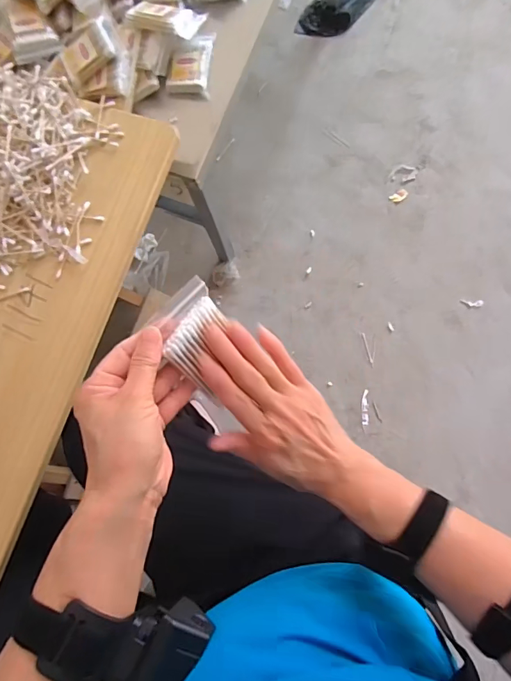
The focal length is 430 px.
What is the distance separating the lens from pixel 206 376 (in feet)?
1.097

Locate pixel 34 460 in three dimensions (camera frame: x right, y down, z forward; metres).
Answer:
(-0.252, 0.137, 0.489)

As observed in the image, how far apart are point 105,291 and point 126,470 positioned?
0.311m

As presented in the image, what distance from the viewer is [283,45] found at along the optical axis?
1.090 m

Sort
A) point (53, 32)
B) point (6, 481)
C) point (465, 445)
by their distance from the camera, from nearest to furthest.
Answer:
point (6, 481)
point (53, 32)
point (465, 445)

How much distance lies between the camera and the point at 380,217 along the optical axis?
99.3 centimetres

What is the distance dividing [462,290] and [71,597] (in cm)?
94.2

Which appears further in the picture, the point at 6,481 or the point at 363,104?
the point at 363,104

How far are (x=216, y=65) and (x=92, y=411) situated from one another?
548mm

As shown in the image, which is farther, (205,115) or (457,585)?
(205,115)

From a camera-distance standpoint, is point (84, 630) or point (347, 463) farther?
point (347, 463)

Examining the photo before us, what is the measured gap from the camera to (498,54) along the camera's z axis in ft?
3.446

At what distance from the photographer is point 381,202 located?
1001 millimetres

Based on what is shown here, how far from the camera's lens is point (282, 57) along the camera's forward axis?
1.099 m

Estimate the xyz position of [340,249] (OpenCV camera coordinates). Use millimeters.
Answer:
(197, -211, 994)

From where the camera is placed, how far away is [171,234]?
3.446 ft

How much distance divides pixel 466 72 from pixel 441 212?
341mm

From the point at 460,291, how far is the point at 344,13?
73.1 cm

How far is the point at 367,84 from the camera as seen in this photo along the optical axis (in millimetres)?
1007

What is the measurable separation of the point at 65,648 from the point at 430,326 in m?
0.889

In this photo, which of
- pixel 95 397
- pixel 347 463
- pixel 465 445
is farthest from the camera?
pixel 465 445

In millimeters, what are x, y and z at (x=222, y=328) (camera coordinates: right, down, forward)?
(-26, -10, 335)

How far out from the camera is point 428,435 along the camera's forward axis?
2.948ft
